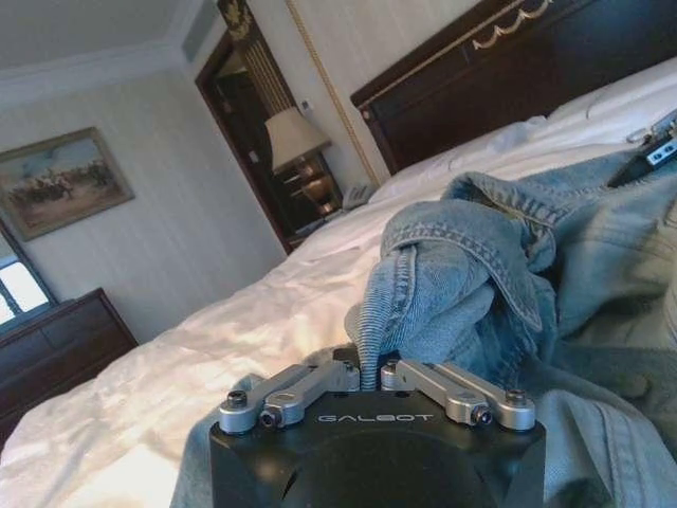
Question: How far back from the lens is the point at (53, 205)?
1. 2.97 m 2. 6.28 m
Answer: 1. 2.97 m

Question: How far back from the lens is the point at (298, 330)?
1. 0.78 m 2. 1.44 m
Answer: 1. 0.78 m

Question: How far back from the lens is the point at (115, 167)?
1. 3.24 m 2. 2.29 m
Answer: 1. 3.24 m

Question: How far back from the lens is the point at (273, 70)?
1. 2.83 m 2. 5.78 m
Answer: 1. 2.83 m

